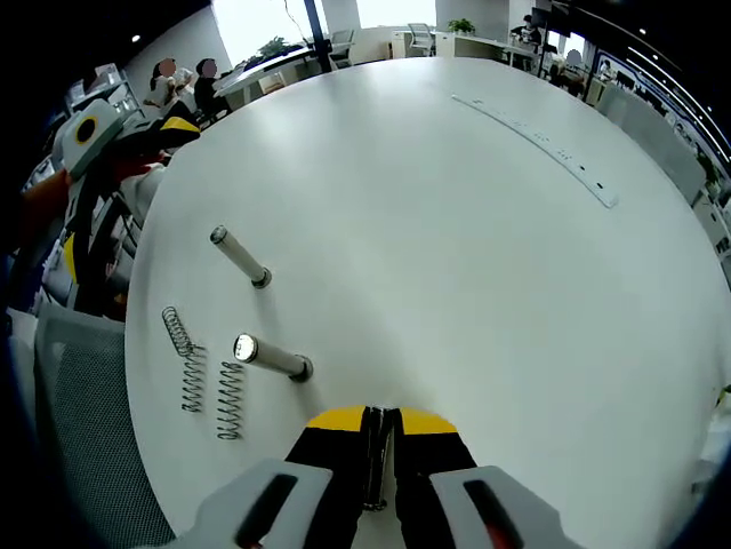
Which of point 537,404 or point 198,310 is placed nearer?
point 537,404

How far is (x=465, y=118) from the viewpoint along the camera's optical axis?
25.6 centimetres

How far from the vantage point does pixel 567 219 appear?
0.549ft

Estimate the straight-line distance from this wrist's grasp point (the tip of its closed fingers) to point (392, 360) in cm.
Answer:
2.5

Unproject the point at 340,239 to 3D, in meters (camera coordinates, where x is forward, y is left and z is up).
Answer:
(0.179, 0.026, 0.040)

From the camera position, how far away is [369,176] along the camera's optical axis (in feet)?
0.683

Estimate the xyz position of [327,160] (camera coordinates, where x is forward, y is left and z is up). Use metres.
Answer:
(0.230, 0.053, 0.142)

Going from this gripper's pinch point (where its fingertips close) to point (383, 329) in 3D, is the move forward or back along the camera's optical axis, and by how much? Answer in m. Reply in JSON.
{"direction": "forward", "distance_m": 0.020}

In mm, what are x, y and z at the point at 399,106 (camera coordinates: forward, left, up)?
(283, -34, 277)

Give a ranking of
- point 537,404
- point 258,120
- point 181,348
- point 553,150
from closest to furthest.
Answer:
point 537,404 → point 181,348 → point 553,150 → point 258,120

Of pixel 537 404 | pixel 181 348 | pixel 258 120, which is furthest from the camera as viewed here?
pixel 258 120

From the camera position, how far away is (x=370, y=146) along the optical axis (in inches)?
9.18

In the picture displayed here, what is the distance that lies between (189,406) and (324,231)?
7.08 inches

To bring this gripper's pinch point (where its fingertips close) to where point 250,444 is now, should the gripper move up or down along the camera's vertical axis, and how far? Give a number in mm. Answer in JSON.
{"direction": "down", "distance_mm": 37}

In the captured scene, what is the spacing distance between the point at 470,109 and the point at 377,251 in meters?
0.305

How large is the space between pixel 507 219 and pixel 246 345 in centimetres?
19.9

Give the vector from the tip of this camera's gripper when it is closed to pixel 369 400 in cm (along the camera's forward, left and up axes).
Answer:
(0.2, 0.8, 0.0)

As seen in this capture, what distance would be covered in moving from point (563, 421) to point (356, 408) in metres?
0.132

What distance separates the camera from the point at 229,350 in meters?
0.149

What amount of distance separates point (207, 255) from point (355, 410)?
20.3 centimetres

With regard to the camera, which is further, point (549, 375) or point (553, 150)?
point (553, 150)

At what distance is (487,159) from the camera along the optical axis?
0.209 meters

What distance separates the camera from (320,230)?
0.608ft

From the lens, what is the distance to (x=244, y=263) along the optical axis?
139mm

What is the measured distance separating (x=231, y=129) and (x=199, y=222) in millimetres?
307

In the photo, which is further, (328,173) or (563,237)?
(328,173)

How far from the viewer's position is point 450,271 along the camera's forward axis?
157 millimetres
